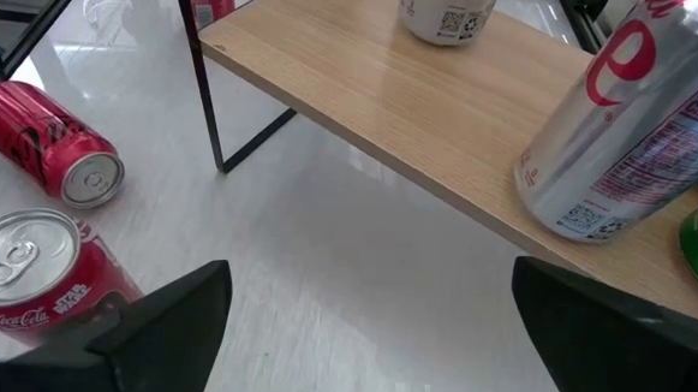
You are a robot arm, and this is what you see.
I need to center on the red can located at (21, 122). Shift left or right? left
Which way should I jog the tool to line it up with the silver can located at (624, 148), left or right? right
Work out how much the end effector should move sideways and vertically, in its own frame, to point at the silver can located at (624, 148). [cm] 10.3cm right, then 2.7cm up
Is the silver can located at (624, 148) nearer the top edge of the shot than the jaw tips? yep
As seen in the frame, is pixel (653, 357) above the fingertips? nope
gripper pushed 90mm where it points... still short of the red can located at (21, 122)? yep
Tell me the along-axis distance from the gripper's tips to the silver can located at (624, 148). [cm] ~5.8cm
